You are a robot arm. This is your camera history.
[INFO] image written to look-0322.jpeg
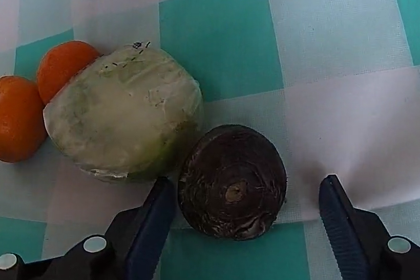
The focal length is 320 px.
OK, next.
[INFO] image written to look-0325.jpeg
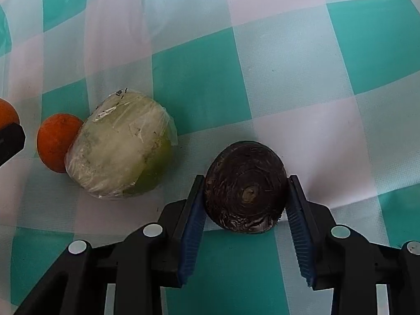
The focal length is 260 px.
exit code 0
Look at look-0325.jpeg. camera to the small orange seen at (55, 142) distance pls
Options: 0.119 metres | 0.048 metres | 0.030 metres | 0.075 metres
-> 0.119 metres
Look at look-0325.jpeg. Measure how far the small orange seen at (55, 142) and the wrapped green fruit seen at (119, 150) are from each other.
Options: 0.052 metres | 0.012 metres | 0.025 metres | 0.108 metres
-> 0.052 metres
